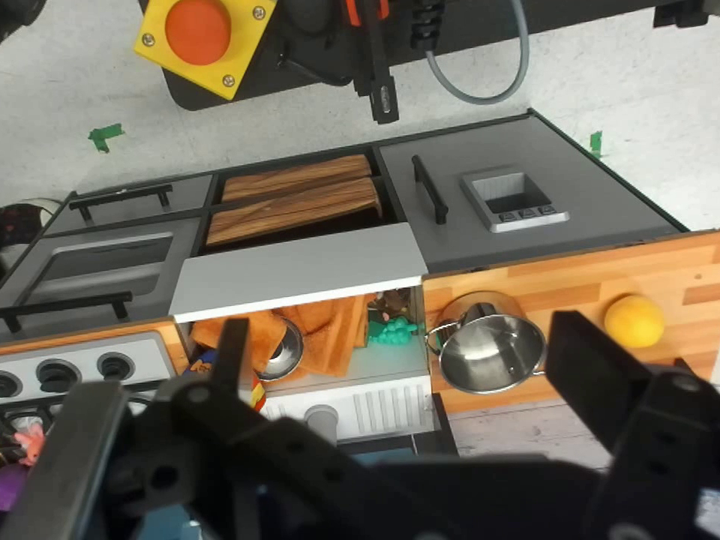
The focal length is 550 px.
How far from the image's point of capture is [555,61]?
1187 millimetres

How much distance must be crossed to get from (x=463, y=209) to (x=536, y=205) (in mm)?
114

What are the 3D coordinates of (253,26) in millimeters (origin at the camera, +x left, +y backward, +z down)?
(73, -376, -168)

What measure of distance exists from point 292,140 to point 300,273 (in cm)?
52.0

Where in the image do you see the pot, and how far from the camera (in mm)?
(492, 355), 774 mm

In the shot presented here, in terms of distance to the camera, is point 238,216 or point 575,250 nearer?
point 575,250

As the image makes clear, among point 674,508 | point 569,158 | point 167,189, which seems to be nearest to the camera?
point 674,508

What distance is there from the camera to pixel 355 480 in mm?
82

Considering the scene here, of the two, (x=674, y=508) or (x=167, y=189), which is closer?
(x=674, y=508)

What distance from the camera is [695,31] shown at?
118.7 cm

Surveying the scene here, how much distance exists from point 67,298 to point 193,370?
26.8cm

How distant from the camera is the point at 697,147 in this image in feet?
4.34

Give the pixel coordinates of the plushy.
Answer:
(32,443)

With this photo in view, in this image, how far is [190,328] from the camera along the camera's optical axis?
2.507ft

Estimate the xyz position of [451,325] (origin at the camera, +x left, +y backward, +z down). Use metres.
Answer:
(-0.116, -0.720, 0.071)

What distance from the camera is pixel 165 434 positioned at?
0.351 feet

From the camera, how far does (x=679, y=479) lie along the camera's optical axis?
8.6cm

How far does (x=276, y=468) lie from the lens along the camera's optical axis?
8.4 centimetres

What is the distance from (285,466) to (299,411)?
0.78 meters
